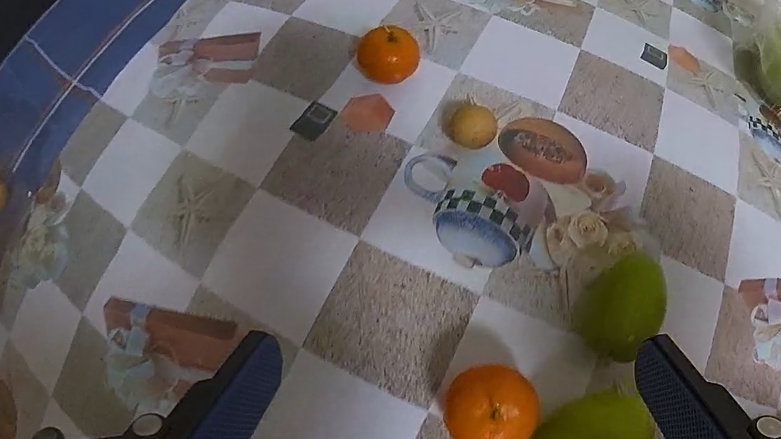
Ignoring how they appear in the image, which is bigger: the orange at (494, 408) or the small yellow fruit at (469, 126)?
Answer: orange
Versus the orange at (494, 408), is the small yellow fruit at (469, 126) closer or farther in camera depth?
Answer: farther
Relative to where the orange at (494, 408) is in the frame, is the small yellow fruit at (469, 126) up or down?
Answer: up
